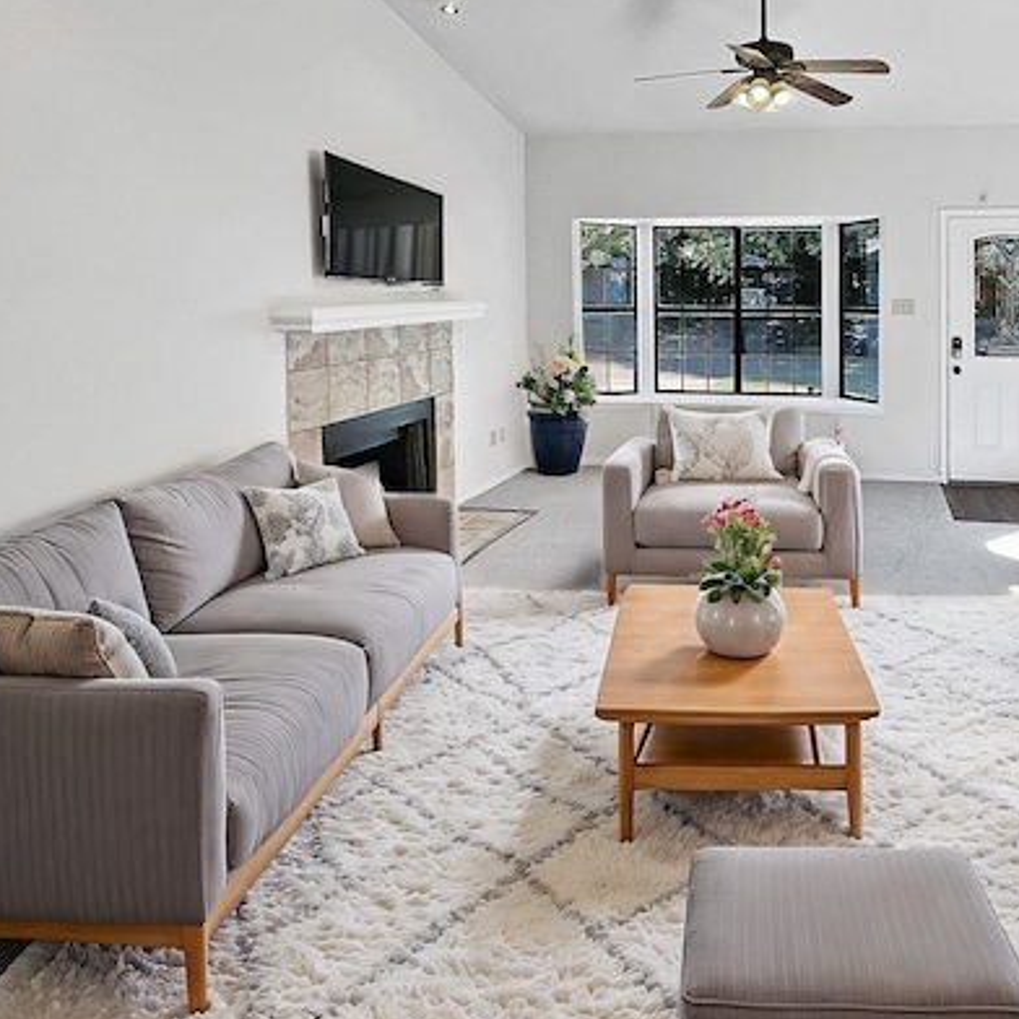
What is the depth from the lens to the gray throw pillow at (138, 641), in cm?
299.2
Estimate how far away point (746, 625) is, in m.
3.656
